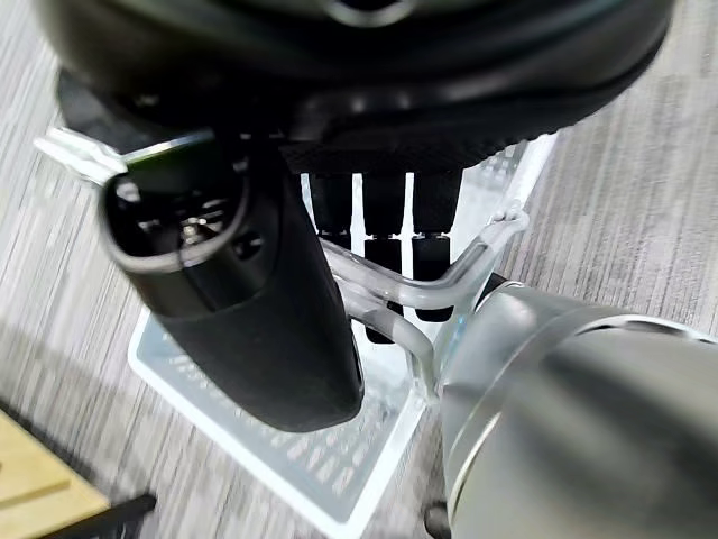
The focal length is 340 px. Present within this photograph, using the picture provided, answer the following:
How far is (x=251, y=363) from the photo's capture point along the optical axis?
0.067 meters

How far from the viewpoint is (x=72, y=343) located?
41.62 inches

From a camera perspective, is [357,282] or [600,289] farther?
[600,289]

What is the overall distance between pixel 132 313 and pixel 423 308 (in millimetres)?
1092

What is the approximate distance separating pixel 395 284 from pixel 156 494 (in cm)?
102.8

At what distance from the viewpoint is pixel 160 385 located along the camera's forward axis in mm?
310

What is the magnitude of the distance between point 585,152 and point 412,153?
2.308ft

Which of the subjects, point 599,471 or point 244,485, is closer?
point 599,471

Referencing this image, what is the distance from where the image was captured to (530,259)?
0.614 metres

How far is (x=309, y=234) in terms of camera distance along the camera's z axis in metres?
0.064

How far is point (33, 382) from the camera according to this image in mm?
1100

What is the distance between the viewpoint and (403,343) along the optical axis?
0.108 meters

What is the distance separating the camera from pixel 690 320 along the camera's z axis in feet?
1.735

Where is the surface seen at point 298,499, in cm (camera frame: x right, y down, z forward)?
(-5.6, 20.9, 32.4)

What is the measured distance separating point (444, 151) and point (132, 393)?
110.1 cm

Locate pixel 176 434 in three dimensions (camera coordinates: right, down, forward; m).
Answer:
(-0.448, 0.380, 0.841)

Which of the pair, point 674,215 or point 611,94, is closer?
point 611,94

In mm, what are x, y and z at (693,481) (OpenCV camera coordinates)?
(109, 65, 108)

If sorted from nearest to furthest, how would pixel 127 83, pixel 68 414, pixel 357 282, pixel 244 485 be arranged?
pixel 127 83 < pixel 357 282 < pixel 244 485 < pixel 68 414

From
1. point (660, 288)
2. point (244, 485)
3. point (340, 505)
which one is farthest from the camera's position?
point (244, 485)

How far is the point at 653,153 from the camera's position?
1.896ft

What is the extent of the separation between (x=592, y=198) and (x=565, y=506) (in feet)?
2.061

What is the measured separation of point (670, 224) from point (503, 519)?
65.4 cm
